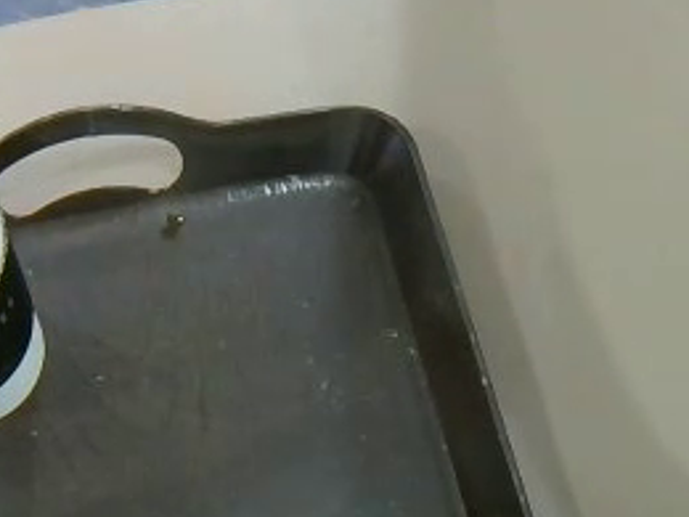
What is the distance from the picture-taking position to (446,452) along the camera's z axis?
0.387 metres

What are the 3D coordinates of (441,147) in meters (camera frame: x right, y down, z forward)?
(0.045, -0.053, 0.456)

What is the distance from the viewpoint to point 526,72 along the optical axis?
48.1 cm

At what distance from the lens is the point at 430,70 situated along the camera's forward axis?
0.474 metres

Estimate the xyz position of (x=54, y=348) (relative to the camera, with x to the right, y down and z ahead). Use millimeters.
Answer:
(-123, 35, 393)

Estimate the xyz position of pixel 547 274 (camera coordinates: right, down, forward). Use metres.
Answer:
(0.092, 0.007, 0.432)

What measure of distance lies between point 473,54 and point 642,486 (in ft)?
0.758

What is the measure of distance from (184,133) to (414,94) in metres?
0.119

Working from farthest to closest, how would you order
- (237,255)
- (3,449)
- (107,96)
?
1. (107,96)
2. (237,255)
3. (3,449)

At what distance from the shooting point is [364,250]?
0.425 m

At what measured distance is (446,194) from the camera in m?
0.445

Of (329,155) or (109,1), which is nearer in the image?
(329,155)

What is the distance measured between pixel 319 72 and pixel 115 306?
153 millimetres

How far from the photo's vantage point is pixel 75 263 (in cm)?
41.0

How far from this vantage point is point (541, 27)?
49.4 cm

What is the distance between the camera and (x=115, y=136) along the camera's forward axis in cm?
43.8

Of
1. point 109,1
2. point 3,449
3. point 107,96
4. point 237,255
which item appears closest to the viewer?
point 3,449

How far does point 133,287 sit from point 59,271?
0.034 metres

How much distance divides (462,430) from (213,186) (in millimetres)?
155

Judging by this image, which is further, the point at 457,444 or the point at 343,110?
the point at 343,110

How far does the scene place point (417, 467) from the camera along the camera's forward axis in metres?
0.384

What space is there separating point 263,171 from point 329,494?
147 mm

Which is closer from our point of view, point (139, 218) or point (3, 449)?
point (3, 449)
